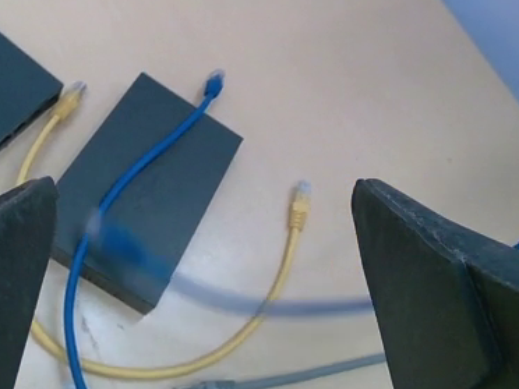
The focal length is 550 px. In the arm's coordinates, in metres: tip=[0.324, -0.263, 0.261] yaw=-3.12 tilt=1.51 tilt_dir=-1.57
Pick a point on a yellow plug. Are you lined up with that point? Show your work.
Yellow plug: pixel (300, 204)
Going straight down, the gripper lands at: (59, 368)
Gap right in the picture ≈ 0.172 m
Gap up in the picture ≈ 0.140 m
Picture right, in the arm's axes = (cos(yaw), sin(yaw)) = (cos(-3.12), sin(-3.12)) = (-1.000, -0.022)
Picture up, in the arm's axes = (-sin(yaw), cos(yaw)) = (0.022, -1.000)
Move = gap right × picture right + gap up × picture up = 0.172 × (-1.000, -0.022) + 0.140 × (0.022, -1.000) = (-0.169, -0.144) m
Goal = tip + move = (0.324, -0.263) + (-0.169, -0.144) = (0.155, -0.407) m
Distance to move = √((-0.169)² + (-0.144)²) = 0.222 m
Lined up (within 0.02 m)? 0.222 ≥ 0.02, so no
